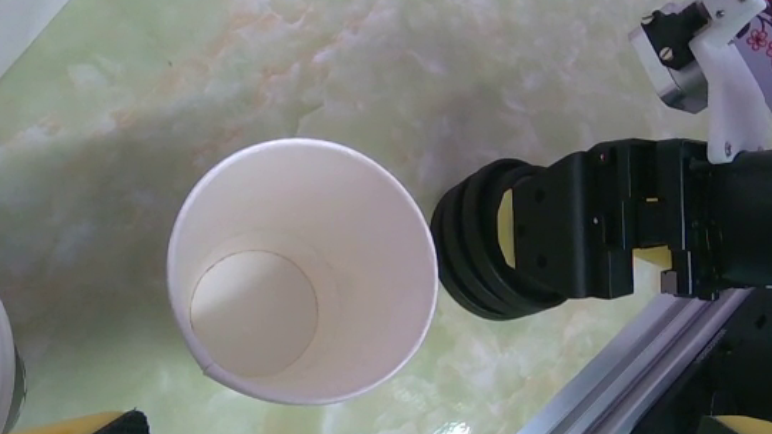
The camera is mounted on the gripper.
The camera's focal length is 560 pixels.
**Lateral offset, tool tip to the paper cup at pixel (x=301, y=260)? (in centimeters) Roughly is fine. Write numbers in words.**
Six centimetres left

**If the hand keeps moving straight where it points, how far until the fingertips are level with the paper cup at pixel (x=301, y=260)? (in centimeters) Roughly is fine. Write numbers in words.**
Seventeen centimetres

